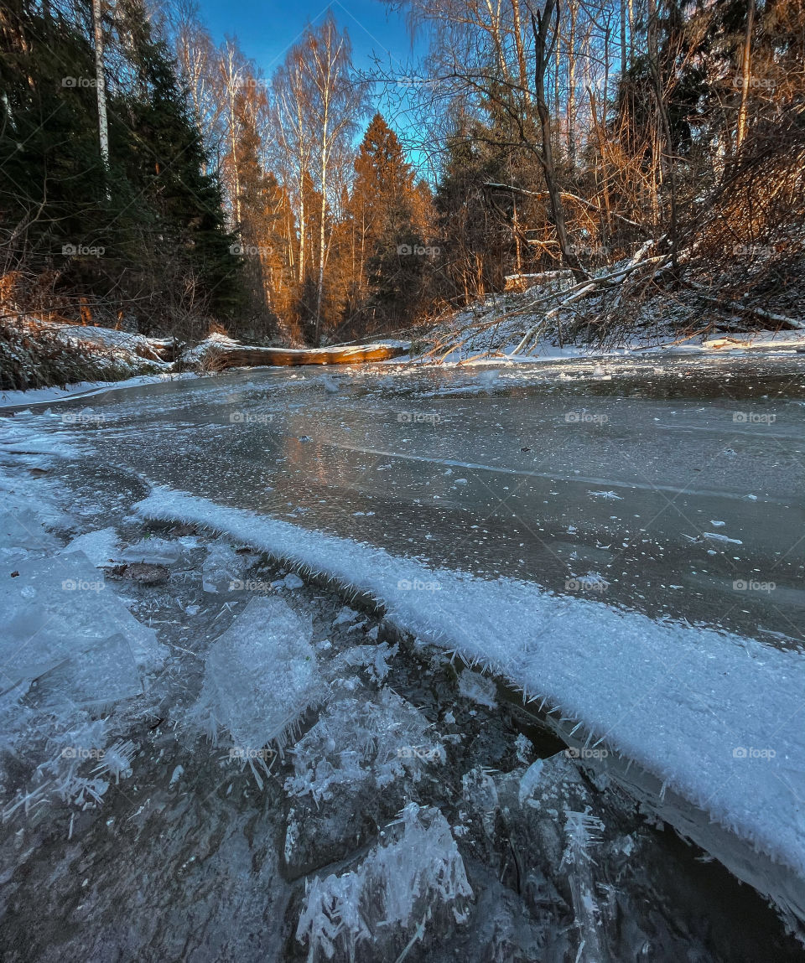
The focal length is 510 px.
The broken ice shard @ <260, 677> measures 261 millimeters across.
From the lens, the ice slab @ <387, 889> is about 629 millimeters away.
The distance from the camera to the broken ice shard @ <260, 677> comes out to 871 millimeters.
